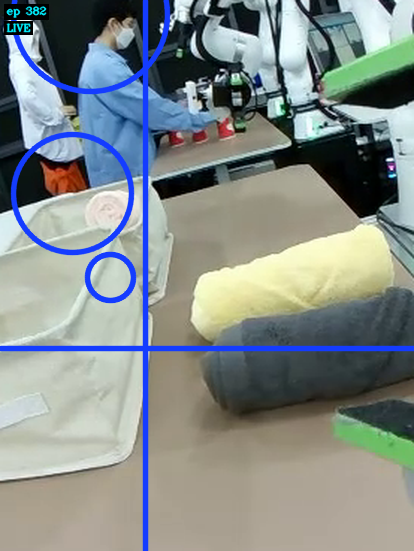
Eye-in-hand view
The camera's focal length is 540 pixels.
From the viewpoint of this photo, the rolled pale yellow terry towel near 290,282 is 56cm away.
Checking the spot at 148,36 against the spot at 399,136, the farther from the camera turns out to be the spot at 148,36.
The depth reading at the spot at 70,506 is 41cm.
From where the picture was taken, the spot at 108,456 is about 45cm away.
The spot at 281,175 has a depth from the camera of 118cm.
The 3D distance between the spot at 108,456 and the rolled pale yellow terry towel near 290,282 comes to 25cm.
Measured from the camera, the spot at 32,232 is 90cm away.
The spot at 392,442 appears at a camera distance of 11cm.
